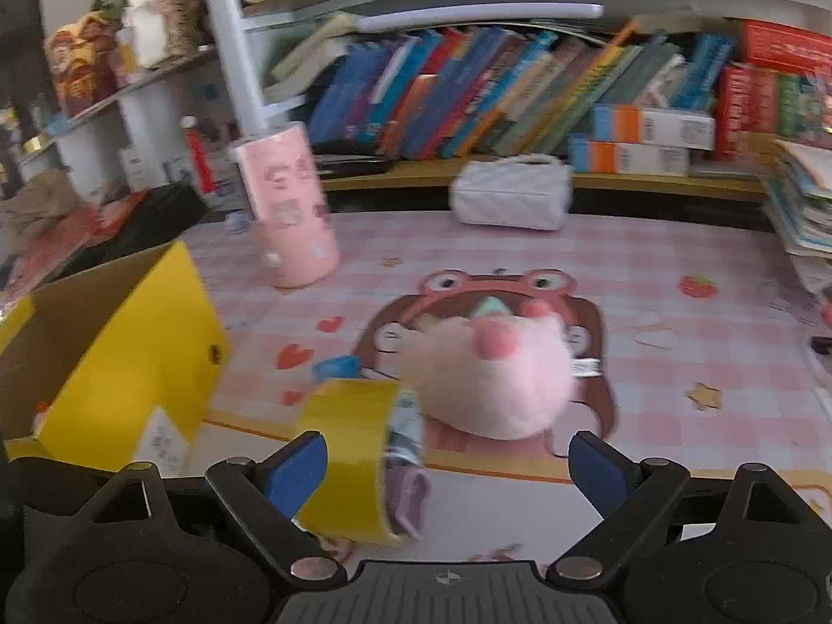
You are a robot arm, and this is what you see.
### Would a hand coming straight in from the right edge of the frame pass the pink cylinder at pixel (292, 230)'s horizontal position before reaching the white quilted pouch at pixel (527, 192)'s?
No

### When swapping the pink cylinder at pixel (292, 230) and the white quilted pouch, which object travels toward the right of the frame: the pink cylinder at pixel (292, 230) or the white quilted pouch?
The pink cylinder

